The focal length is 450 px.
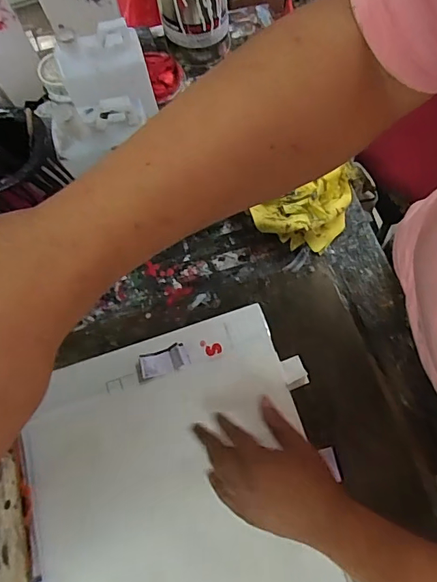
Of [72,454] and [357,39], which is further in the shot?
[72,454]

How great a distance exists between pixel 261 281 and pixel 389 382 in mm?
209

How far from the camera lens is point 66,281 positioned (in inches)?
7.35

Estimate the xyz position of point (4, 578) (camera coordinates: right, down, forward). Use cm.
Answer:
(-7.5, 10.1, 18.5)

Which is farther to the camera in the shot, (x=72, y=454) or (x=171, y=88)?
(x=171, y=88)

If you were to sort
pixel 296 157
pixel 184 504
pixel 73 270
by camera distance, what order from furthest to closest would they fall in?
pixel 184 504 > pixel 296 157 > pixel 73 270

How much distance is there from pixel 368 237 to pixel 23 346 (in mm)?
542

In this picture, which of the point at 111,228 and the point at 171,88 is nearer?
the point at 111,228

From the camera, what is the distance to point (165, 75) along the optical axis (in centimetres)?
65.8

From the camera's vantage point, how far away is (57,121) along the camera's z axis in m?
0.452

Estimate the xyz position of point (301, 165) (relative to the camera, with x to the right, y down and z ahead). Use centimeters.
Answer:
(5.0, -7.5, 25.3)

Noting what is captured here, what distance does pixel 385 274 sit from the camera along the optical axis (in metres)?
0.609

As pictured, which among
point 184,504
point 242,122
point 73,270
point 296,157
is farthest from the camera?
point 184,504

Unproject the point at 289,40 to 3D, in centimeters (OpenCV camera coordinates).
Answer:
(3.9, -13.7, 23.0)

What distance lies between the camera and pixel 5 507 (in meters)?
0.194

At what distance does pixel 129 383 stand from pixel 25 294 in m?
0.433

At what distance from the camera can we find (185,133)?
21.2 cm

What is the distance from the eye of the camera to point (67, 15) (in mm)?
638

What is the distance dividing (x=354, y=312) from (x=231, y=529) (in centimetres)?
29.2

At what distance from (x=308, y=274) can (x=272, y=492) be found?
28.5cm

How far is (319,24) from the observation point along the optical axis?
23.4 centimetres

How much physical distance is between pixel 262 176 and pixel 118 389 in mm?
423

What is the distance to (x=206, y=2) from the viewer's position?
2.093 feet
